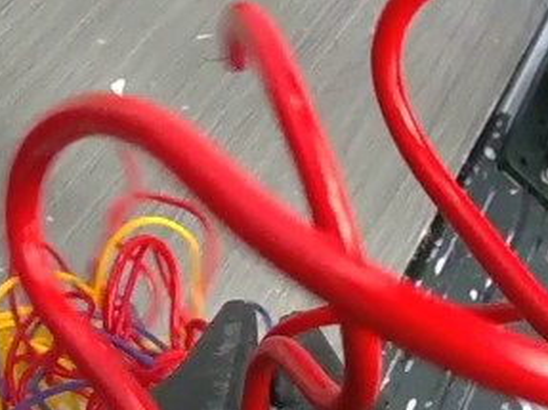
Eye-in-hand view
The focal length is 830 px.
Prompt: How far from the camera would you say the spot at <0, 317> is?
[a] 14.6 inches [b] 29.5 inches
Response: [a]

Prompt: Roughly how far is the spot at <445, 121> from the spot at <0, 317> in the actual scene?
[a] 37.0 inches [b] 7.0 inches [c] 12.2 inches [d] 21.3 inches
Response: [c]

Prompt: What's the depth of the spot at <422, 220> in this frame?
[a] 19.9 inches [b] 43.9 inches [c] 29.6 inches
Response: [a]

Prompt: Range to the spot at <445, 121>?
[a] 10.9 inches [b] 81.6 inches [c] 21.3 inches [d] 41.7 inches
Response: [c]

